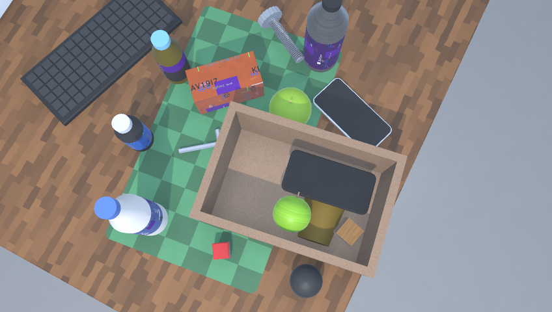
which farther the block at <221, 250> or the bottle at <132, 214>:
the block
the spot at pixel <265, 24> distance from lens:
89.9 cm
measured distance the block at <221, 250> to the bottle at <132, 214>:
19.0 cm
the spot at pixel <125, 142> distance from viewpoint:
79.6 cm
depth at the spot at pixel <87, 84>:
88.6 cm
3D dist the spot at pixel <151, 27> to the spot at pixel <217, 111>:
21.2 cm
the spot at pixel <151, 27> depth value:
90.7 cm
